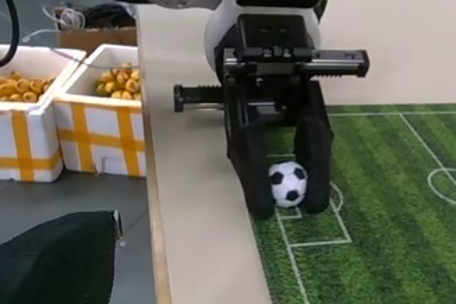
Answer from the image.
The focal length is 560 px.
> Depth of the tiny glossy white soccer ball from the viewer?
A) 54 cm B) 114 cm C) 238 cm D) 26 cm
D
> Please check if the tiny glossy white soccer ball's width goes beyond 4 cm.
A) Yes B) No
B
